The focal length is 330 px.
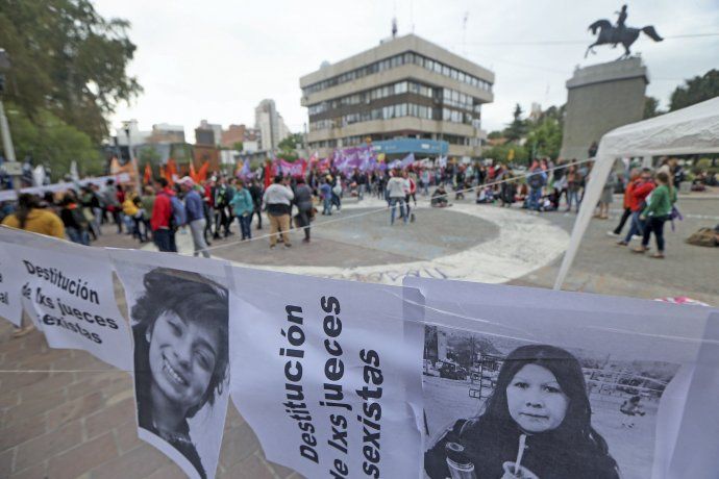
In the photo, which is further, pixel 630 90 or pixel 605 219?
pixel 630 90

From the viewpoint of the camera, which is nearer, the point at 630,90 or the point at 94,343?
the point at 94,343

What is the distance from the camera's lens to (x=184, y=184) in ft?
23.2

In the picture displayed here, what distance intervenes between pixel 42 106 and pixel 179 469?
26817 millimetres

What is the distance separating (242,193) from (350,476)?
824cm

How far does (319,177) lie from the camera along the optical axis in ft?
62.7

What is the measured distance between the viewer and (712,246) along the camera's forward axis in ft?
22.9

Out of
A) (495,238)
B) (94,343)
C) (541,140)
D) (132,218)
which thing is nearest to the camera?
(94,343)

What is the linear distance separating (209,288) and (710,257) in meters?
8.73

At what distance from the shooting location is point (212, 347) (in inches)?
63.5

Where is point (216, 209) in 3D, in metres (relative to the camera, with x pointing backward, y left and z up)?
(-9.80, 4.29, 0.89)

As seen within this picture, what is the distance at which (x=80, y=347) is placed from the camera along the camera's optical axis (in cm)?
255

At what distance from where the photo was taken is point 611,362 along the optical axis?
1003mm

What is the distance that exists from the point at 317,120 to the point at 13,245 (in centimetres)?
6189

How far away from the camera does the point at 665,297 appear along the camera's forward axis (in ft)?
14.5

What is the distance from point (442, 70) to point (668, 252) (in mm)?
50094

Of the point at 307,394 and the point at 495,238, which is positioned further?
the point at 495,238

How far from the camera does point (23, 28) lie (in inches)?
710

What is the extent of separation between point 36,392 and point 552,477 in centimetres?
421

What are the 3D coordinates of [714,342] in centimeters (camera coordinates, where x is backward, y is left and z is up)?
(-92, -100, -29)

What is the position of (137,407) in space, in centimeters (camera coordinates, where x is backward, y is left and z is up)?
(-190, 129, -98)

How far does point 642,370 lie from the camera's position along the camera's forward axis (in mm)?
984

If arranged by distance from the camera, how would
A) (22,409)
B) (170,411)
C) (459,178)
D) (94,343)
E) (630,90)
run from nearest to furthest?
(170,411) < (94,343) < (22,409) < (630,90) < (459,178)
